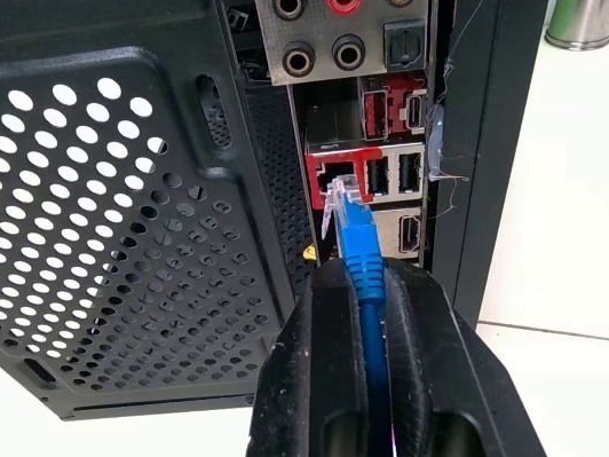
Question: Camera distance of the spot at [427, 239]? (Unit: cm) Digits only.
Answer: 14.0

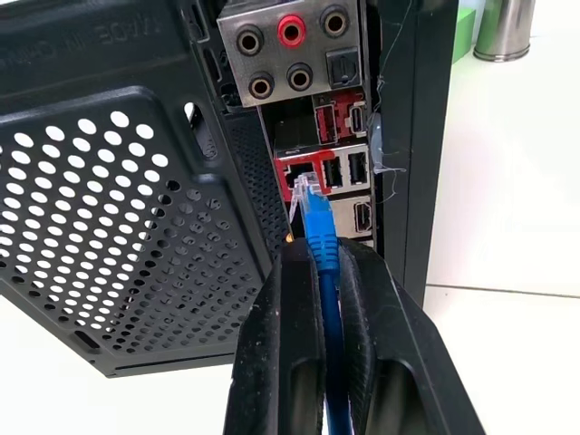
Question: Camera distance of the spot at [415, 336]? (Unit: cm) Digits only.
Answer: 6.2

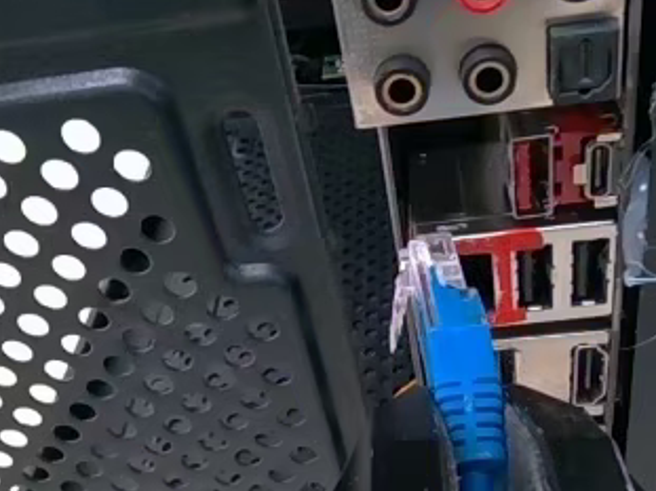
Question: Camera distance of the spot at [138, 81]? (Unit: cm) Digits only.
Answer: 11.1

